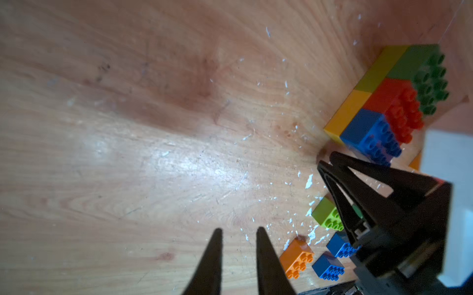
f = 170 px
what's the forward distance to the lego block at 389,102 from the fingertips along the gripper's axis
about 7.7 centimetres
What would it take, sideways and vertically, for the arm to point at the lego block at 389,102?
12.7 centimetres right, then 5.4 centimetres up
